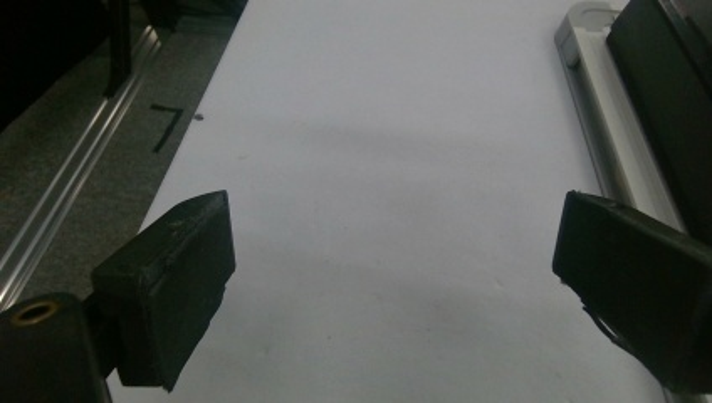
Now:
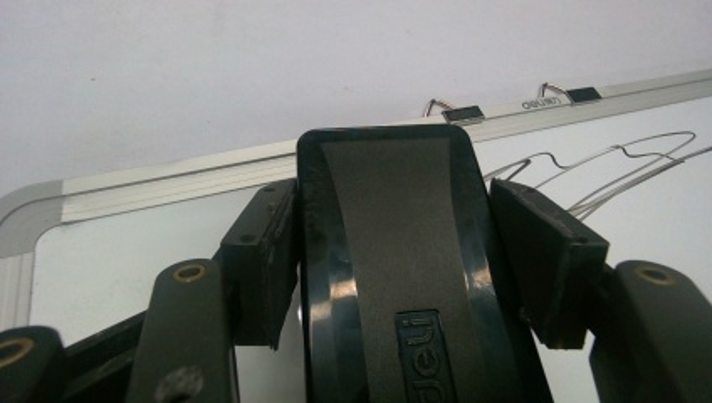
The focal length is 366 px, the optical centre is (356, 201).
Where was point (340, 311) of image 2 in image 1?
out of view
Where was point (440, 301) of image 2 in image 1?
out of view
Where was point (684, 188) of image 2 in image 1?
out of view
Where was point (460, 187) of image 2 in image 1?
moved
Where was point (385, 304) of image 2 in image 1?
out of view
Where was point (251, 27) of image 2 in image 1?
out of view
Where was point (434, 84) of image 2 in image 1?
out of view
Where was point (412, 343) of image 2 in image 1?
out of view
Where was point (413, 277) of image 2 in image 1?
out of view
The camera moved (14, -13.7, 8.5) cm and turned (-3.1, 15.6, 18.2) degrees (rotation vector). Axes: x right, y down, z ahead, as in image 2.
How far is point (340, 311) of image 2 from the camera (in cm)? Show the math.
Same point in image 1: out of view, so can't triangulate
Depth ≈ 7.4 cm
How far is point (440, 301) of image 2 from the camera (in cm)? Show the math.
Same point in image 1: out of view, so can't triangulate
Depth ≈ 7.6 cm
